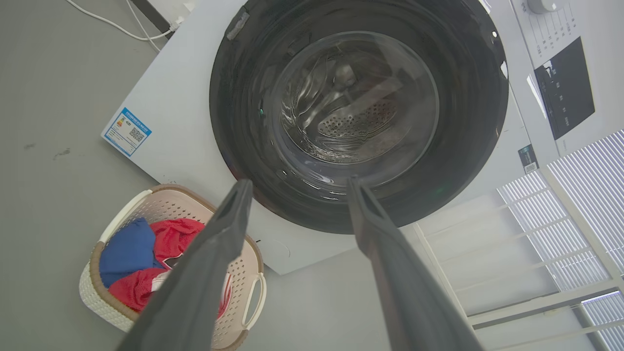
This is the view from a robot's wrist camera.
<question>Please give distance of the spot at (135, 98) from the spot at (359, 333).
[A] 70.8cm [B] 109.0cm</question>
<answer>B</answer>
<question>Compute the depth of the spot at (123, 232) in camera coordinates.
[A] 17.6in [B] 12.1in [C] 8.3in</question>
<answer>A</answer>
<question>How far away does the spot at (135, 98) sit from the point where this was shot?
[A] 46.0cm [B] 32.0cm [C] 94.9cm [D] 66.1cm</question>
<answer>A</answer>
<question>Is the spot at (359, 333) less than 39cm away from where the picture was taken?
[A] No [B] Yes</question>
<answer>A</answer>
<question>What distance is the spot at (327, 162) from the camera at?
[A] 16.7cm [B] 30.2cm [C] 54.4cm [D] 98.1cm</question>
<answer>C</answer>
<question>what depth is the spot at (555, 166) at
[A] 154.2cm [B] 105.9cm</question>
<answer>A</answer>
